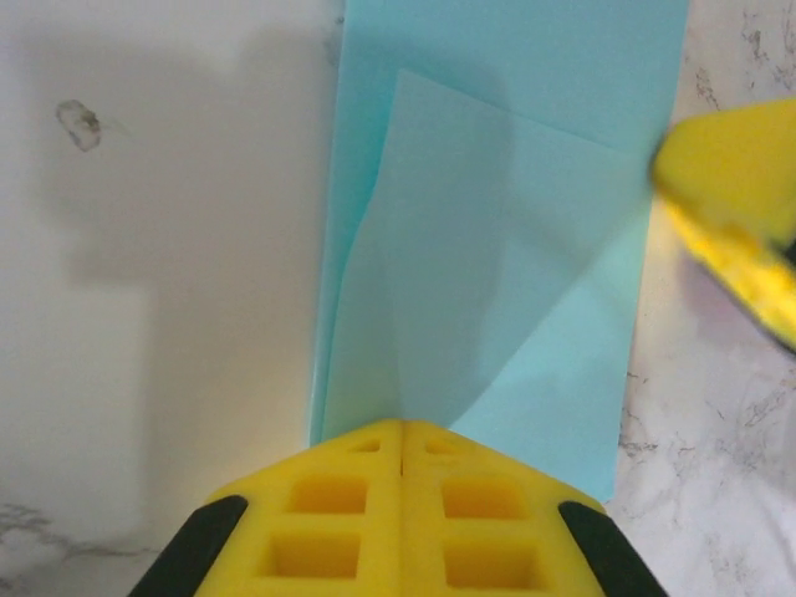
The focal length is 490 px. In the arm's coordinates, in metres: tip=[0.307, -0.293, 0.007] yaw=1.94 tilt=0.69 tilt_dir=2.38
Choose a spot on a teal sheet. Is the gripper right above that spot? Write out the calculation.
Teal sheet: pixel (490, 268)
Where the gripper would land: (401, 448)
Error right in the image ≈ 0.022 m
Error up in the image ≈ 0.033 m
Image right, in the arm's axes = (cos(yaw), sin(yaw)) = (cos(1.94), sin(1.94)) = (-0.361, 0.933)
Image up, in the arm's axes = (-sin(yaw), cos(yaw)) = (-0.933, -0.361)
Move = error right · image right + error up · image up = 0.022 · (-0.361, 0.933) + 0.033 · (-0.933, -0.361) = (-0.039, 0.009) m
Goal = tip + move = (0.307, -0.293) + (-0.039, 0.009) = (0.268, -0.284) m
Distance to move = √((-0.039)² + 0.009²) = 0.040 m
Lined up (within 0.02 m)? 0.040 ≥ 0.02, so no
